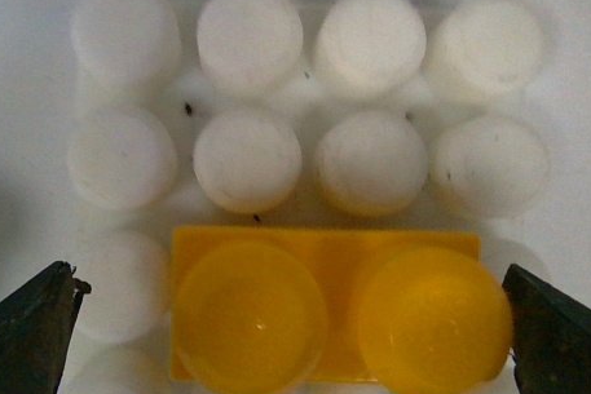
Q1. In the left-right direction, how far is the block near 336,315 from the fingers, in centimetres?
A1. Should be 1.0cm to the right.

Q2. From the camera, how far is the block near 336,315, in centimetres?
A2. 9.9cm, roughly.

